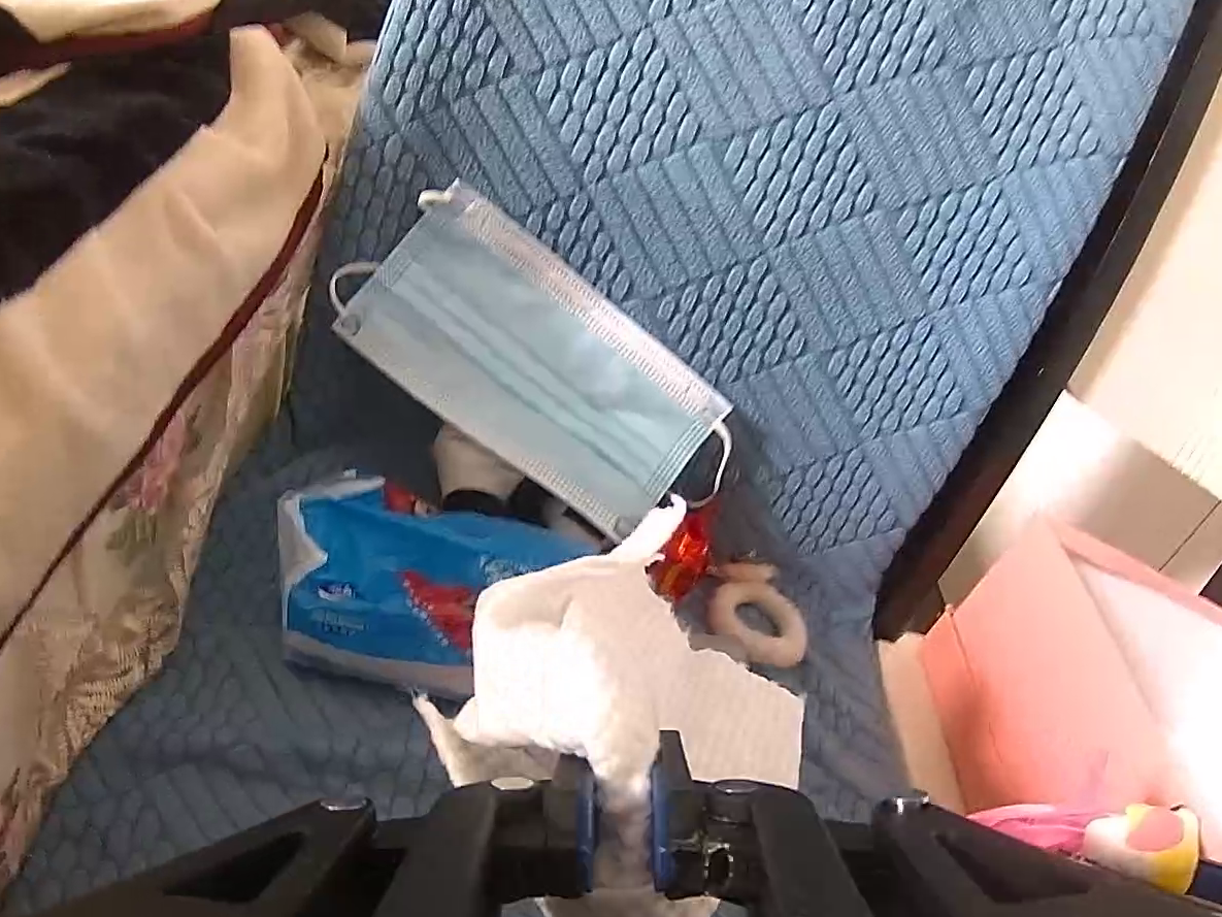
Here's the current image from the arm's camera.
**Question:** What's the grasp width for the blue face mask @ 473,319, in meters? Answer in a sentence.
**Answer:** The width of the blue face mask @ 473,319 is 0.093 m.

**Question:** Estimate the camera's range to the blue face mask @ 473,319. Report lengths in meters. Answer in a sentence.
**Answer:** Relative to the camera, the blue face mask @ 473,319 sits at a depth of 0.356 m.

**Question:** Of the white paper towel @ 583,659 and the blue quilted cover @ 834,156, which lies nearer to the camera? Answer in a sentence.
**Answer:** Between the blue quilted cover @ 834,156 and the white paper towel @ 583,659, the nearer to the camera turns out to be the white paper towel.

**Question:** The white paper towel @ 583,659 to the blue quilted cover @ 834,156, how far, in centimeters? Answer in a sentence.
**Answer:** The estimated distance from the blue quilted cover @ 834,156 to the white paper towel @ 583,659 is 29.4 cm.

